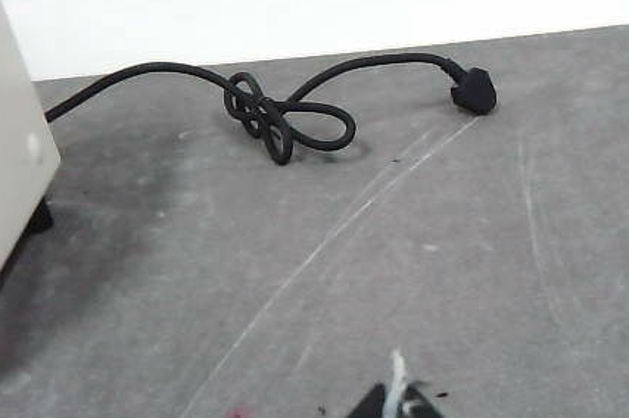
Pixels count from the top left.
<question>The plug: how wide? (Unit: centimetres) Just the number.</question>
<answer>3.4</answer>
<question>I want to know how far the plug is from the camera. (Unit: centimetres) Just the number.</question>
<answer>52.9</answer>
